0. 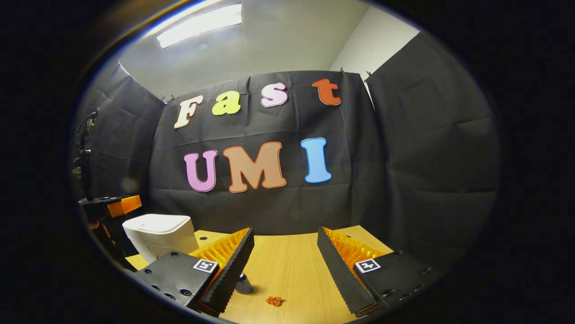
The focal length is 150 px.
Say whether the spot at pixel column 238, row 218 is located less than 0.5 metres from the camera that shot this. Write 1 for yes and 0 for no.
0
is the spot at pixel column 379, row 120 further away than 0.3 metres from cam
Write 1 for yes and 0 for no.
1
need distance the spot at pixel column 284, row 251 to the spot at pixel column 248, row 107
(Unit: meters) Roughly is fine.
The distance is about 1.01 metres.
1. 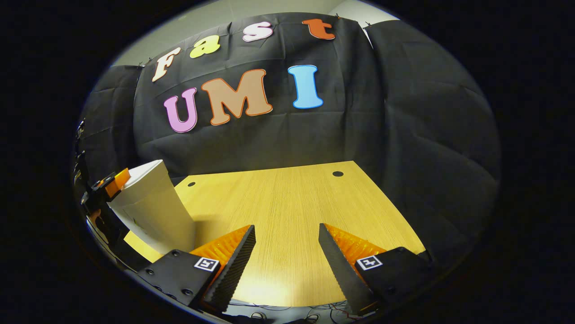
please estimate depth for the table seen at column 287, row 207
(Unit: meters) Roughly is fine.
It's roughly 0.50 metres from the lens.
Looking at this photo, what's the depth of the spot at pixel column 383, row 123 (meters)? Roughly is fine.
0.66 metres from the camera.
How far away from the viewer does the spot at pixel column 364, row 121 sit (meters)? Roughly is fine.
About 0.67 metres from the camera.
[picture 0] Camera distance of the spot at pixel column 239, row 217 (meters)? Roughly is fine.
Around 0.84 metres.
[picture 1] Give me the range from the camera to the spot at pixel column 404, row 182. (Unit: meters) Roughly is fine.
It's about 0.62 metres away.
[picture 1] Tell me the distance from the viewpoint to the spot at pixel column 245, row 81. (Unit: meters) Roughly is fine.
Somewhere near 0.60 metres.
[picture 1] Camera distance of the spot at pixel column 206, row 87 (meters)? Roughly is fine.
Somewhere near 0.60 metres.
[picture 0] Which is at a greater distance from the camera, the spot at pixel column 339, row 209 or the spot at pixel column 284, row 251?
Looks like the spot at pixel column 339, row 209.
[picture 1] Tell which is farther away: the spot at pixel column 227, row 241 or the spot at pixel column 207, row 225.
The spot at pixel column 207, row 225 lies farther out.
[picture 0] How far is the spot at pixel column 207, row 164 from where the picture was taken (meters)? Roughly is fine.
Close to 0.86 metres.
